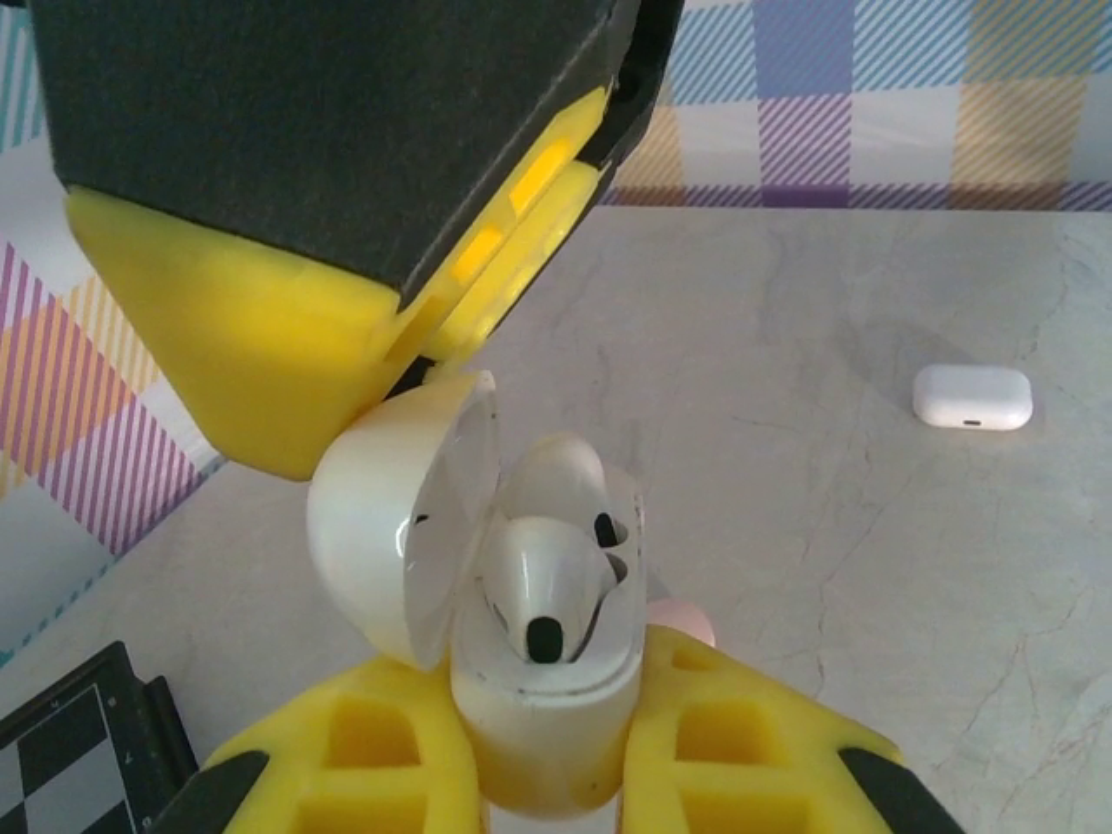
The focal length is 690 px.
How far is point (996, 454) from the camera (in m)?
0.376
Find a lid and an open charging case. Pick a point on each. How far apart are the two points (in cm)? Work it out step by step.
Lid: at (391, 523), depth ≈ 6.3 cm
Open charging case: at (530, 704), depth ≈ 6.2 cm
Offset in the image plane ≈ 2.1 cm
Depth offset = 6.3 − 6.2 = 0.1 cm
Total distance = √(offset in the image plane² + depth offset²) = √(2.1² + 0.1²) = 2.1 cm
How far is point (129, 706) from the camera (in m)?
0.342
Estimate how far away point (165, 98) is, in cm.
6.1
